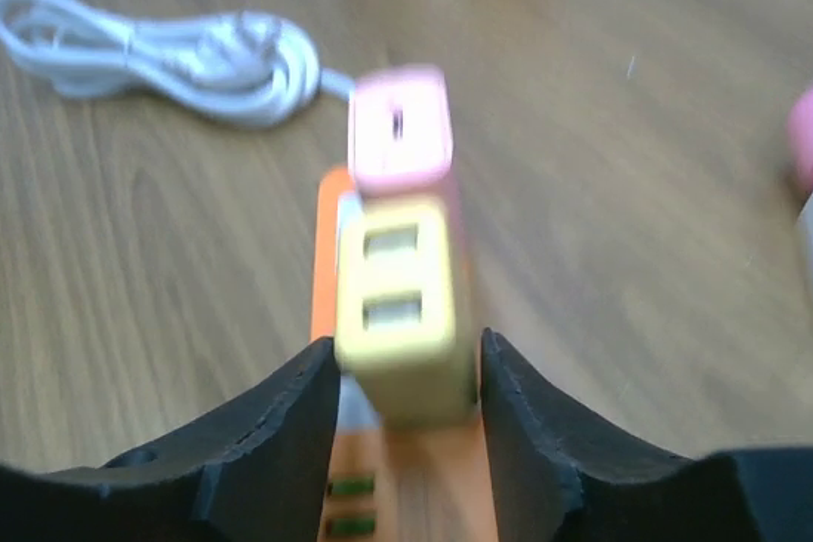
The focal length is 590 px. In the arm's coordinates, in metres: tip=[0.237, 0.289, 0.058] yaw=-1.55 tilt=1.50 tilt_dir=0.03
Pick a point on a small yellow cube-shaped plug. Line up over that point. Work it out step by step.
Small yellow cube-shaped plug: pixel (405, 335)
Going straight down, the gripper lands at: (409, 349)
Offset right in the picture: about 0.004 m
Offset up in the picture: about -0.014 m (as if seen from straight overhead; perspective puts the point's pixel above the landing spot)
Picture right, in the arm's axes = (cos(yaw), sin(yaw)) = (cos(-1.55), sin(-1.55)) = (0.021, -1.000)
Picture up, in the arm's axes = (-sin(yaw), cos(yaw)) = (1.000, 0.021)
Move = offset right * picture right + offset up * picture up = 0.004 * (0.021, -1.000) + (-0.014) * (1.000, 0.021) = (-0.014, -0.004) m
Target = tip + move = (0.237, 0.289) + (-0.014, -0.004) = (0.223, 0.285) m
Length of the move = sqrt((-0.014)^2 + (-0.004)^2) = 0.015 m
Lined up before moving (within 0.02 m)? 0.015 < 0.02, so yes
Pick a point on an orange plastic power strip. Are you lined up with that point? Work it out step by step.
Orange plastic power strip: pixel (418, 487)
Going straight down, the gripper lands at: (409, 349)
Offset right in the picture: about 0.000 m
Offset up in the picture: about -0.030 m
Picture right, in the arm's axes = (cos(yaw), sin(yaw)) = (cos(-1.55), sin(-1.55)) = (0.021, -1.000)
Picture up, in the arm's axes = (-sin(yaw), cos(yaw)) = (1.000, 0.021)
Move = offset right * picture right + offset up * picture up = 0.000 * (0.021, -1.000) + (-0.030) * (1.000, 0.021) = (-0.030, -0.001) m
Target = tip + move = (0.237, 0.289) + (-0.030, -0.001) = (0.207, 0.288) m
Length of the move = sqrt((-0.030)^2 + (-0.001)^2) = 0.030 m
Lined up (within 0.02 m)? 0.030 >= 0.02, so no
